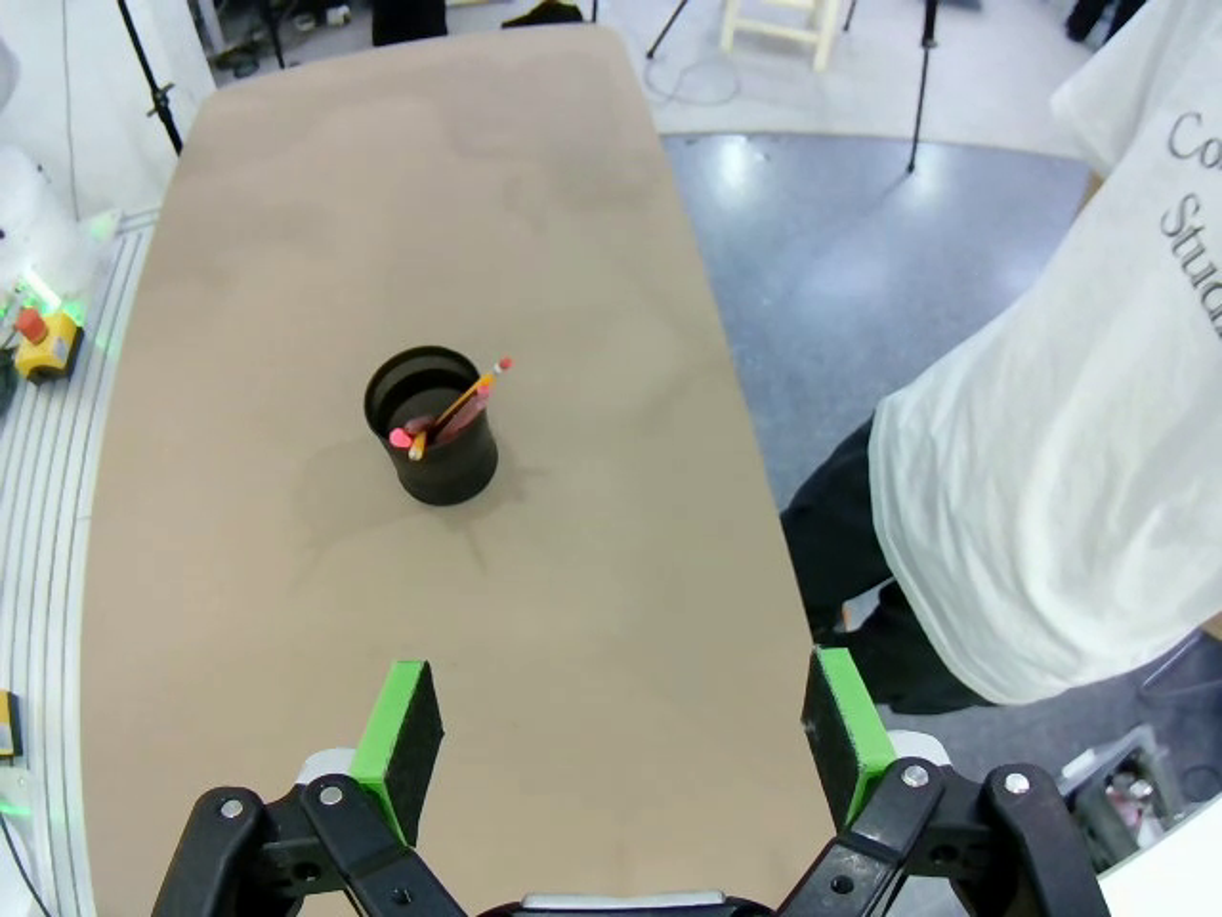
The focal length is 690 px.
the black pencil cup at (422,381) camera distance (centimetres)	48.6
